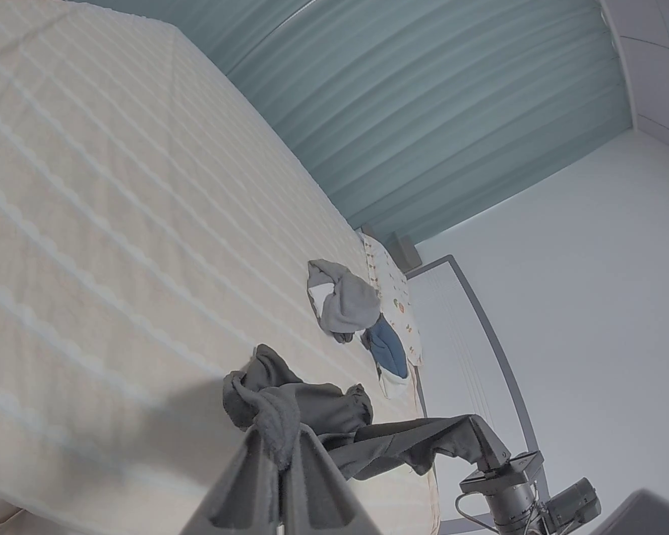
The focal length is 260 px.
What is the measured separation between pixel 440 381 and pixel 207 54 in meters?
2.12

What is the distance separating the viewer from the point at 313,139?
151.2 cm

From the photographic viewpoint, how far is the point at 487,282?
4.721ft

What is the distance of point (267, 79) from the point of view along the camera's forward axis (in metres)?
1.27

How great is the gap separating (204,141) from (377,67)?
3.980 feet

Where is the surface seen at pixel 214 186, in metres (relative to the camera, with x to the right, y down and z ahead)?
(-0.247, -0.176, 0.502)

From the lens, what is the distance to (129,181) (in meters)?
0.31

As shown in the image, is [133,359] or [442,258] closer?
[133,359]

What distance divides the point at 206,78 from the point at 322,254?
0.80 meters

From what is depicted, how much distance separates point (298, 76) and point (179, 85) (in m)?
0.91

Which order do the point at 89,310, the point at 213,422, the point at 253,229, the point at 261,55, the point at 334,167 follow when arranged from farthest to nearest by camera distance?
the point at 334,167, the point at 261,55, the point at 253,229, the point at 213,422, the point at 89,310

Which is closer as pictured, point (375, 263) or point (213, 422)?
point (213, 422)

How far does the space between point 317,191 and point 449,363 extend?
1.06 metres

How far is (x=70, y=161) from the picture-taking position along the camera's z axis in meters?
0.22

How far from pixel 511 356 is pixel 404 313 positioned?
1.826 feet

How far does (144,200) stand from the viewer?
32.1cm

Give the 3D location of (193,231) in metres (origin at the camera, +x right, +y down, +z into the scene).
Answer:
(-0.230, -0.064, 0.391)

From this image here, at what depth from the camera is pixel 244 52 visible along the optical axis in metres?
1.16

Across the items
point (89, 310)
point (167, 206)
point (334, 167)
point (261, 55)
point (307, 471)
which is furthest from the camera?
point (334, 167)

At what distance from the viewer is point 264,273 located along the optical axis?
1.724 ft

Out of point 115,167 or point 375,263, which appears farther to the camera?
point 375,263

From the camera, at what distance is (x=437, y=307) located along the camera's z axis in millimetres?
1490

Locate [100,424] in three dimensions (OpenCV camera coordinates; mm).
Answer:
(-207, 143, 149)
